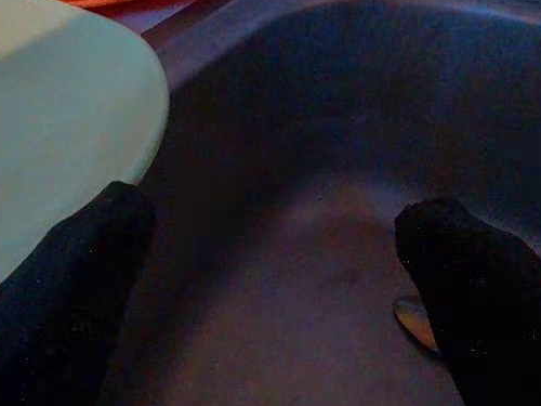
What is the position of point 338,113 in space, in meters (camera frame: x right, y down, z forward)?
(0.045, -0.061, 0.291)

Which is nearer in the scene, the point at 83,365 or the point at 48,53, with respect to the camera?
the point at 83,365

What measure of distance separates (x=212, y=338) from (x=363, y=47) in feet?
0.676

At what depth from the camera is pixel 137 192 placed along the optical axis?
0.309 feet

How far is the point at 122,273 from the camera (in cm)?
8.1

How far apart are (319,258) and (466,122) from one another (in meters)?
0.137

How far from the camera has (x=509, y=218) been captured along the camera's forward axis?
1.051ft

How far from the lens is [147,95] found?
0.126 meters

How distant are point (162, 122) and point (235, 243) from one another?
18.1 centimetres

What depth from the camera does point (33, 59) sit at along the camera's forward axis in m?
0.146

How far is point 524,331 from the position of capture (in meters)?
0.069

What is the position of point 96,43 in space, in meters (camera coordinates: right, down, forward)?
(-0.061, -0.056, 0.145)

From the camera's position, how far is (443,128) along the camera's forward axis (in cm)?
29.6

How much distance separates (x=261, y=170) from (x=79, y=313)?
22.2 centimetres

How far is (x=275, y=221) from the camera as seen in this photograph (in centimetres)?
31.8

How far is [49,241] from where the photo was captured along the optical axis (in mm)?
71

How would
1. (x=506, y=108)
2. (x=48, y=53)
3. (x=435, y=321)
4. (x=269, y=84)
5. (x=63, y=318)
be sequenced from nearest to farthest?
(x=63, y=318), (x=435, y=321), (x=48, y=53), (x=269, y=84), (x=506, y=108)

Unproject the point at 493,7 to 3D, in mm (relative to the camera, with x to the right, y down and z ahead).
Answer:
(132, -117, 257)

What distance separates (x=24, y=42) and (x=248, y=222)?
182 mm

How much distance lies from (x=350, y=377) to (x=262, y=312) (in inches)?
2.65

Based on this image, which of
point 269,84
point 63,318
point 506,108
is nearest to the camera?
point 63,318

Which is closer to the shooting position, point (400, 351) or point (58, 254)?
point (58, 254)
